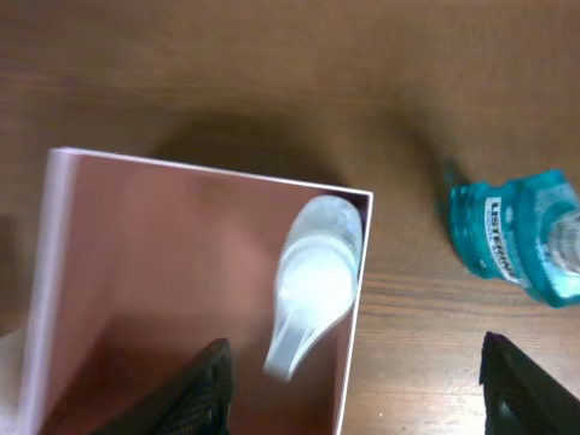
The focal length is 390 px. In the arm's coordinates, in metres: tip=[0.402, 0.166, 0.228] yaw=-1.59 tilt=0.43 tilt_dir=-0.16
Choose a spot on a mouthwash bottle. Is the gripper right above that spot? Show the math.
Mouthwash bottle: at (533, 242)
Going straight down, the gripper lands at: (333, 296)
Gap right in the image ≈ 0.109 m
Gap up in the image ≈ 0.021 m
Image right, in the arm's axes = (cos(yaw), sin(yaw)) = (cos(-1.59), sin(-1.59)) = (-0.019, -1.000)
Image up, in the arm's axes = (-sin(yaw), cos(yaw)) = (1.000, -0.019)
Move = gap right * image right + gap up * image up = 0.109 * (-0.019, -1.000) + 0.021 * (1.000, -0.019) = (0.019, -0.109) m
New position = tip + move = (0.402, 0.166) + (0.019, -0.109) = (0.421, 0.057) m
Length of the move = sqrt(0.019^2 + (-0.109)^2) = 0.111 m
Lined up (within 0.02 m)? 0.111 >= 0.02, so no
